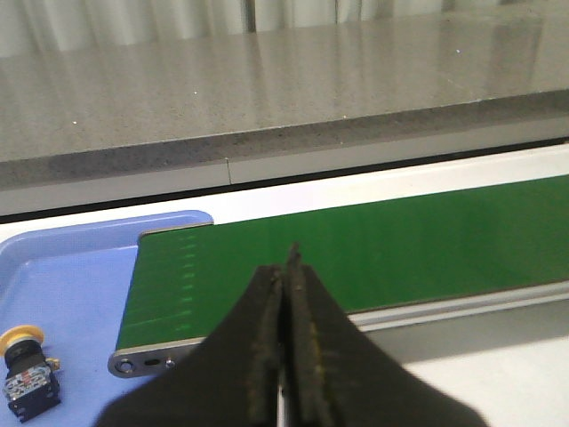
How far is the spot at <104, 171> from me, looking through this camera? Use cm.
60.5
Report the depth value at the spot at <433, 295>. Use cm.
36.3
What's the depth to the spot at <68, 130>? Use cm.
64.7
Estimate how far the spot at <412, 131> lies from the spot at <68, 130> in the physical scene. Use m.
0.507
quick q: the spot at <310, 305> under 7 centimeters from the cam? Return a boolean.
False
